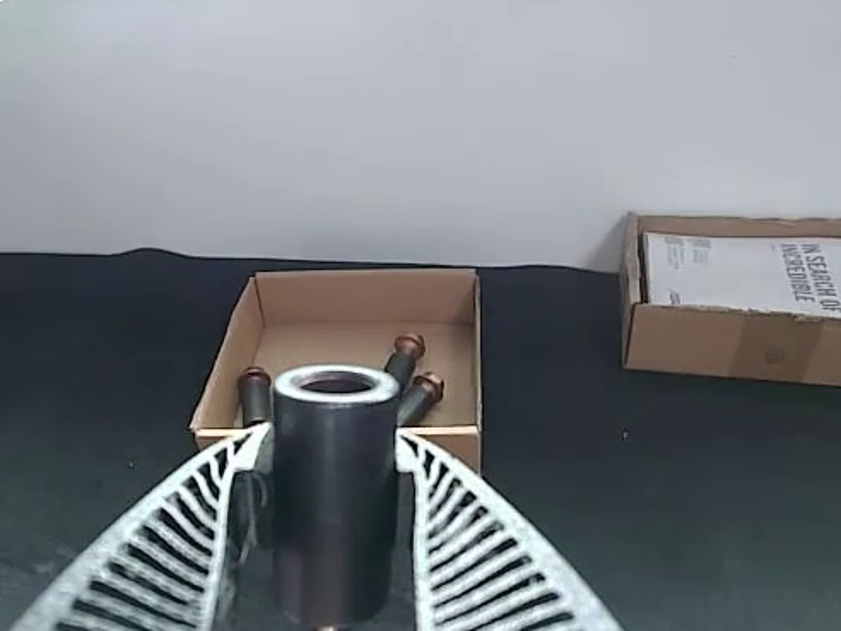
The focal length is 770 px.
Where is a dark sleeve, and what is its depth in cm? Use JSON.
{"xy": [335, 491], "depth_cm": 11.5}
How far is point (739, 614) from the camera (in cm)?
35.6
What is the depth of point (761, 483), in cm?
41.2
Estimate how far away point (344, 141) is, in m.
0.56
